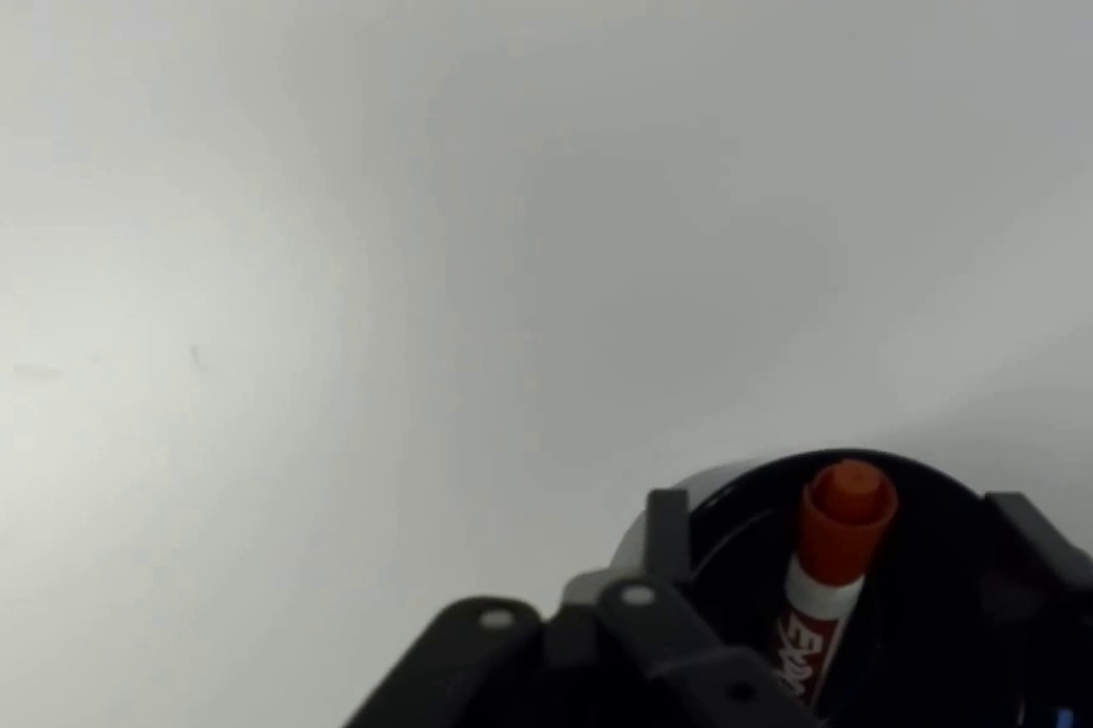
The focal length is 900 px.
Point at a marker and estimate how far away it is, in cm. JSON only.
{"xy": [849, 494], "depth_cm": 17.7}
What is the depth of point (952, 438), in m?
0.299
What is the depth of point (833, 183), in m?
0.292
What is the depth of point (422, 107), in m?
0.273
